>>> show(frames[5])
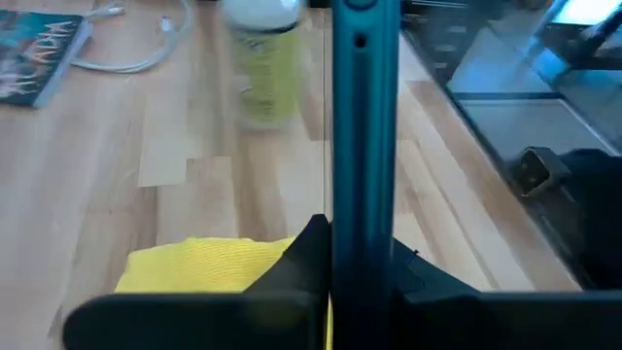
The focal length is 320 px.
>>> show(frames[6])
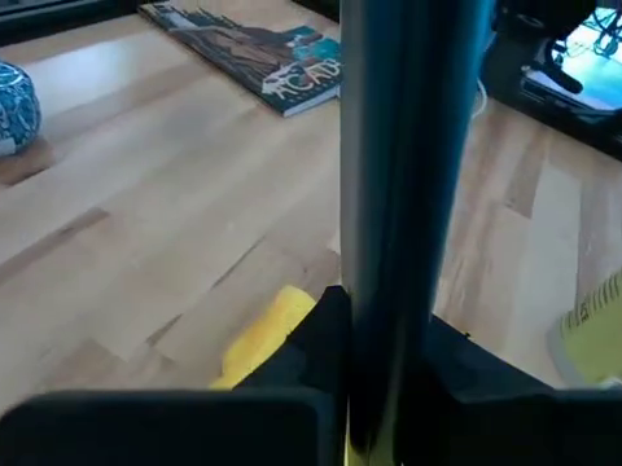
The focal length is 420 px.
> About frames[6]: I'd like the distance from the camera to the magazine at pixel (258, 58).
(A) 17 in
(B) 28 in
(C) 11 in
(A)
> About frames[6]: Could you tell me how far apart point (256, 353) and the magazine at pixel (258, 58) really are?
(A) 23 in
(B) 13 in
(B)
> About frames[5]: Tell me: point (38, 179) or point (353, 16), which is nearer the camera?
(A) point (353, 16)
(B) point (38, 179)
(A)
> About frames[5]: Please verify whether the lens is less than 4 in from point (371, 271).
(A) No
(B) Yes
(B)
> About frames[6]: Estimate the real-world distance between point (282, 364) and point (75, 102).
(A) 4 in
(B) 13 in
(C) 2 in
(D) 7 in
(B)
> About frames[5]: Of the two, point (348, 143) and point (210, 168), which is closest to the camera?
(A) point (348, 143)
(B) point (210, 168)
(A)
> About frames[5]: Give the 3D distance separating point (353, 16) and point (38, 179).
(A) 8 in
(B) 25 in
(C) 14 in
(C)
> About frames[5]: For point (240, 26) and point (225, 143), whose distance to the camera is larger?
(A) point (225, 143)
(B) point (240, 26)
(A)
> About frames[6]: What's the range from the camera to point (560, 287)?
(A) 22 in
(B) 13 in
(B)
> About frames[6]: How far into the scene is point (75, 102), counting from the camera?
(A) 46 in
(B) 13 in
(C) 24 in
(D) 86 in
(B)
